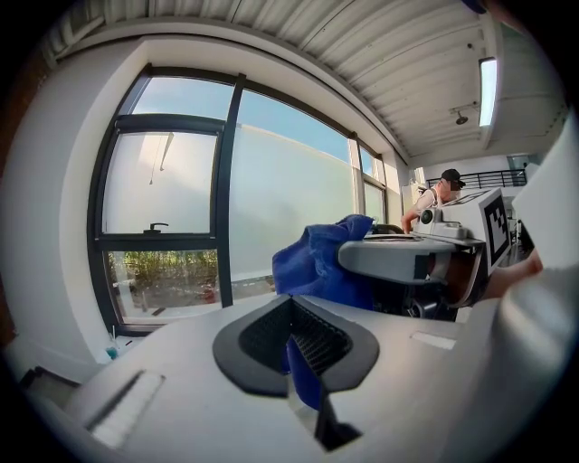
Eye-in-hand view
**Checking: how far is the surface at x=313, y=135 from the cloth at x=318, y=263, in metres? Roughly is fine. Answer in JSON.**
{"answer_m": 1.72}

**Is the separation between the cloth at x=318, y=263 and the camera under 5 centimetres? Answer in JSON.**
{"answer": false}

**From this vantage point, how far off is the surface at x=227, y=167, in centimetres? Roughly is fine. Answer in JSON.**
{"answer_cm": 86}

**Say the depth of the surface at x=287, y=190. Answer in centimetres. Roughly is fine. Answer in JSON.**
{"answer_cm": 121}

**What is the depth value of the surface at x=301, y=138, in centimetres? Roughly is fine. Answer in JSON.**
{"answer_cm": 130}

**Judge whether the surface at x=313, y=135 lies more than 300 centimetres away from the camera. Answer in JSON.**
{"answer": false}

